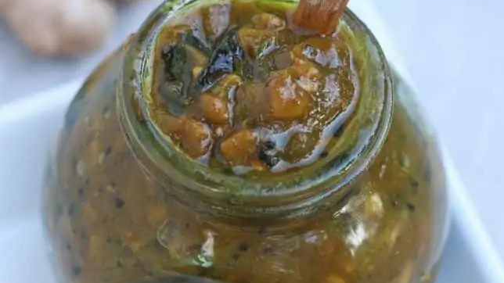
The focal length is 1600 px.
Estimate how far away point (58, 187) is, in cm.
41.2
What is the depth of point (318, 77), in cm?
37.1
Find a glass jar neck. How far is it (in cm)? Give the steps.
Position in the image: (270, 188)
Endpoints: (120, 82), (378, 150)
Apparent size = sqrt((378 - 120)^2 + (150 - 82)^2) = 267 px
Actual size: about 6.1 cm
Distance = focal length * actual size / apparent size = 1600 * 6.1 / 267 = 36.6 cm
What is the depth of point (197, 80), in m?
0.372
